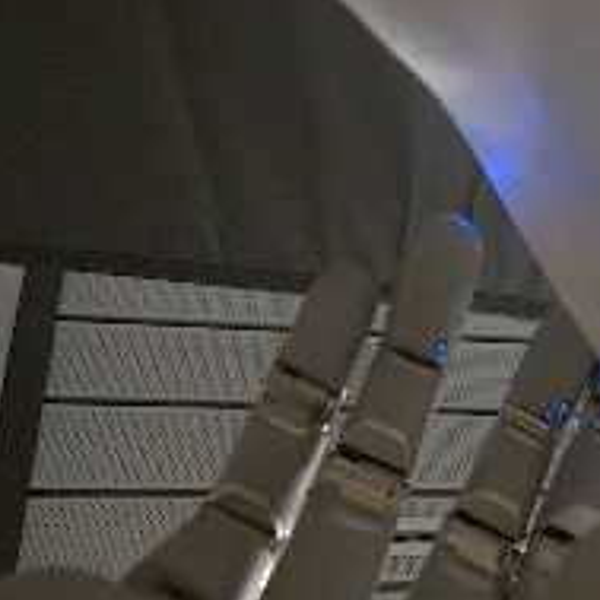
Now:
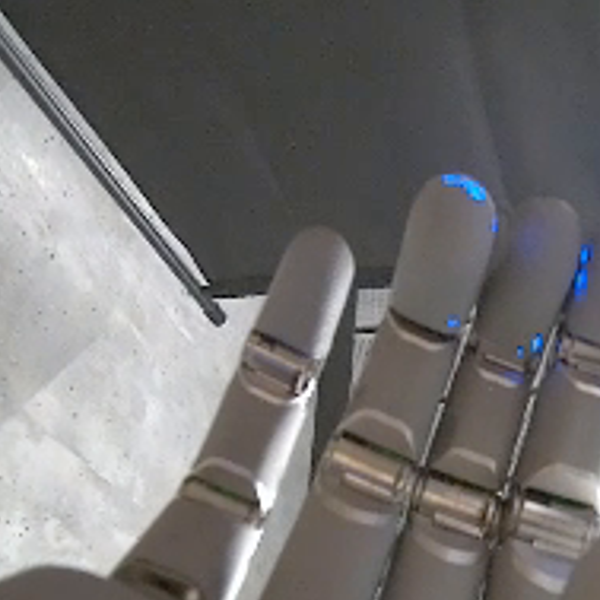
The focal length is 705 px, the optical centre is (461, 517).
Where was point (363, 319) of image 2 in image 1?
[69, 305]
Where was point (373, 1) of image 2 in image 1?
out of view
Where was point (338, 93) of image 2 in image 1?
[19, 53]
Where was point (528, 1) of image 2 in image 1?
[232, 20]
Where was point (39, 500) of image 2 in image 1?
out of view
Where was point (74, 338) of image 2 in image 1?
out of view
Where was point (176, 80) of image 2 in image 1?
out of view
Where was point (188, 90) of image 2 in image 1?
out of view
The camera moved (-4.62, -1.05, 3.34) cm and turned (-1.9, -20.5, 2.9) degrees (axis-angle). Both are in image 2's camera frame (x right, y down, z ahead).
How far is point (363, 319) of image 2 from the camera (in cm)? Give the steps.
Same point in image 1: (69, 305)
Lens distortion: small, but non-square pixels can throw off triangulation
Estimated depth ≈ 160.8 cm
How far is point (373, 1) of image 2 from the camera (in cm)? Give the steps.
Same point in image 1: out of view, so can't triangulate
Estimated depth ≈ 55.6 cm
